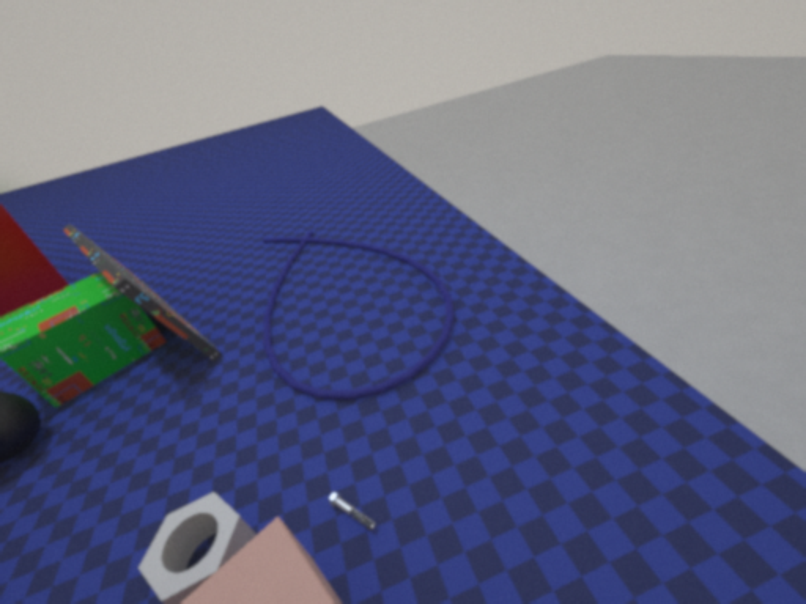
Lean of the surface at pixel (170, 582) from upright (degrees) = 90 degrees
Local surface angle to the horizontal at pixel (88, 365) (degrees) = 90 degrees
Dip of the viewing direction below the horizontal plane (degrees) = 36 degrees
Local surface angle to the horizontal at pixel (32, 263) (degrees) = 90 degrees
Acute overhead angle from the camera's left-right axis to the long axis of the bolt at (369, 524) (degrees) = 36 degrees
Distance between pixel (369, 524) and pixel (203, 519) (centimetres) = 6.8 cm
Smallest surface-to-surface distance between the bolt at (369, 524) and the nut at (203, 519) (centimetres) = 3.1 cm
